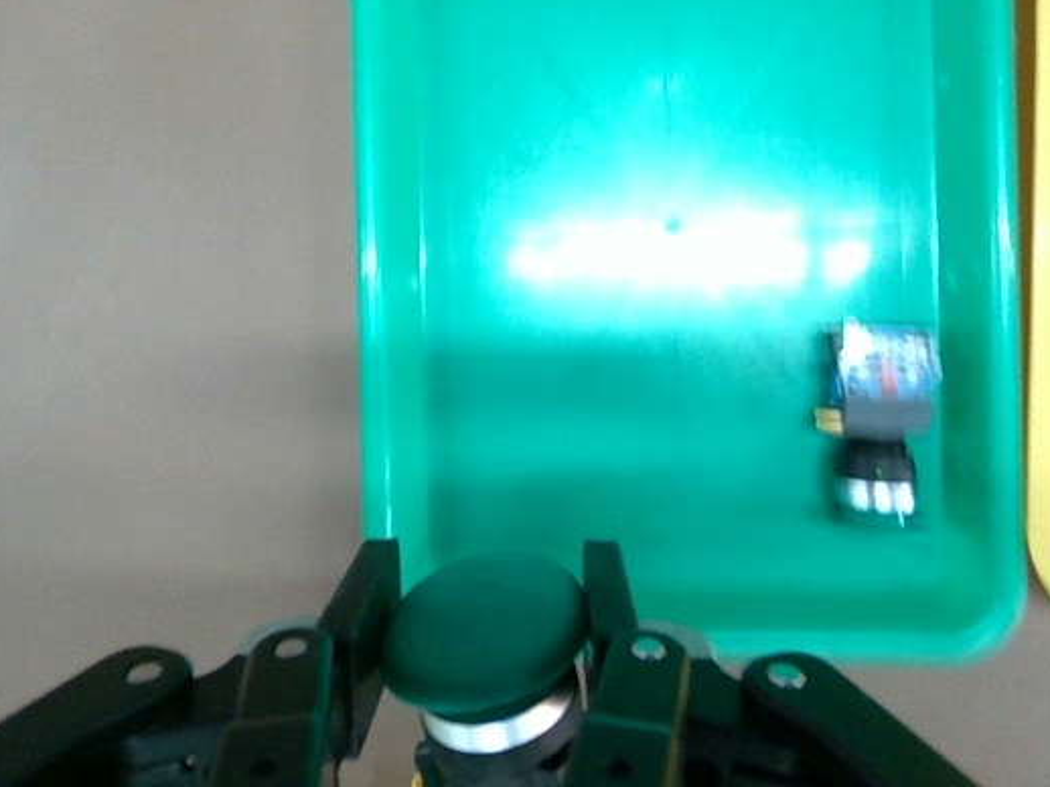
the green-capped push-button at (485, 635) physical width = 3.4 cm
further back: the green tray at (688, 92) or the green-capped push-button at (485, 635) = the green tray
